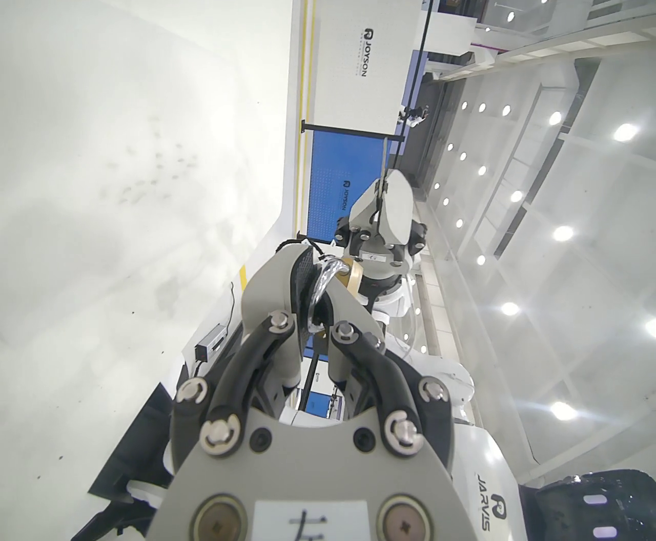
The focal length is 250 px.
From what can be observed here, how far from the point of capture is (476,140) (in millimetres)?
8886

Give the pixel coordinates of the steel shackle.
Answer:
(325, 279)

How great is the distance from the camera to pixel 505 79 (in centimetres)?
765.4

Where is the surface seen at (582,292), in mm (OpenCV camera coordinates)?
(6024, 484, 5192)

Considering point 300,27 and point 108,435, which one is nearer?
point 108,435

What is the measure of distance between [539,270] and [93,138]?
344.39 inches

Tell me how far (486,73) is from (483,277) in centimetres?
739.4

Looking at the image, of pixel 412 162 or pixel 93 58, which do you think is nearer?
pixel 93 58

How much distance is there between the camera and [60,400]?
0.177 m

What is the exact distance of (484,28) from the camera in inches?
278.21

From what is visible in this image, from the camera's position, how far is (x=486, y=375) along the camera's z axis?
7.204 m

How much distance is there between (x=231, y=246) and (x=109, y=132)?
0.849ft

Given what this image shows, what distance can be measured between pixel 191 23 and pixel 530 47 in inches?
394.34

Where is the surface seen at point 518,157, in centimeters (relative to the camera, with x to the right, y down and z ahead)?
(622.8, -356.3, 728.5)

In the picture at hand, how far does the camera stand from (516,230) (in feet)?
24.367

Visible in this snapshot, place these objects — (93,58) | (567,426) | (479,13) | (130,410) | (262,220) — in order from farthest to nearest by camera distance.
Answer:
(479,13), (567,426), (262,220), (130,410), (93,58)

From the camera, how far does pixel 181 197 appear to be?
267 mm

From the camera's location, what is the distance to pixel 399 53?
7.419ft
